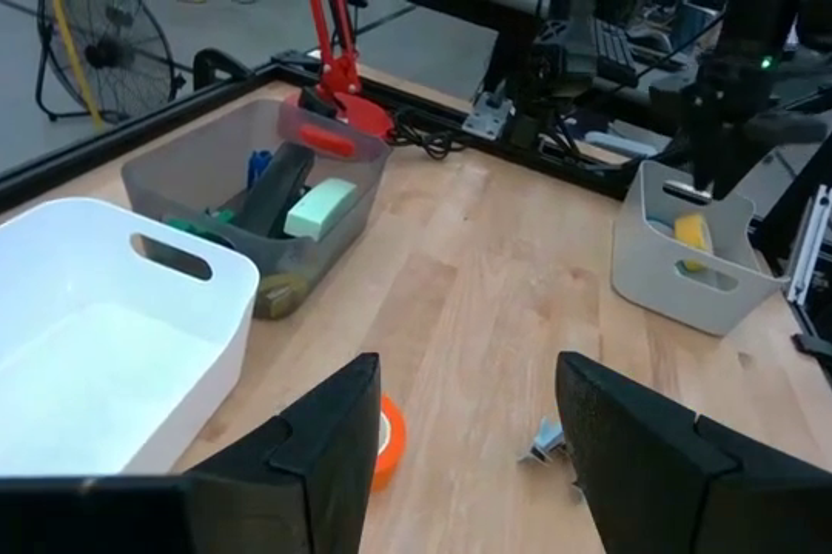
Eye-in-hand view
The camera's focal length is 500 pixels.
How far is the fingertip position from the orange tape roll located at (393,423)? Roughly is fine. ~20 centimeters
